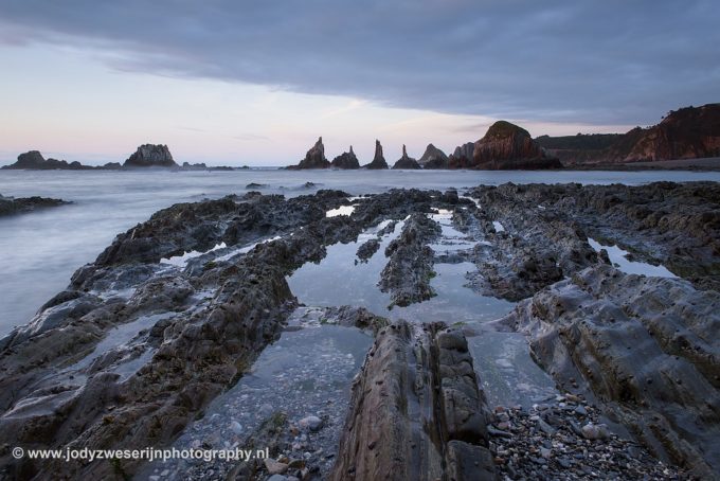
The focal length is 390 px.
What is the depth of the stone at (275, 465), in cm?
460.5
